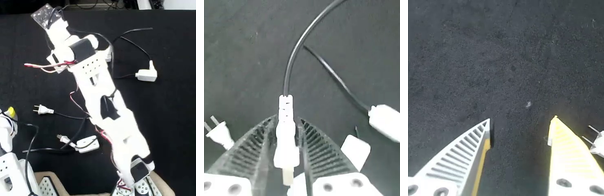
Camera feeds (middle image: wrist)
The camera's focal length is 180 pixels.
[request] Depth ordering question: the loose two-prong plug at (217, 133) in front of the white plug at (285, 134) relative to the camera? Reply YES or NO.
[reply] NO
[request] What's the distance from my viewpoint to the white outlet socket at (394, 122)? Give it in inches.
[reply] 9.6
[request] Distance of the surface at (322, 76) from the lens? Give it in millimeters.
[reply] 264
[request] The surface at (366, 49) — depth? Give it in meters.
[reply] 0.272
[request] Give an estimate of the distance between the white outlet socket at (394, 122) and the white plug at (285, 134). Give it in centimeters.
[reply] 18.1
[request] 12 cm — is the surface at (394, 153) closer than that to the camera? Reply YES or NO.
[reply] NO
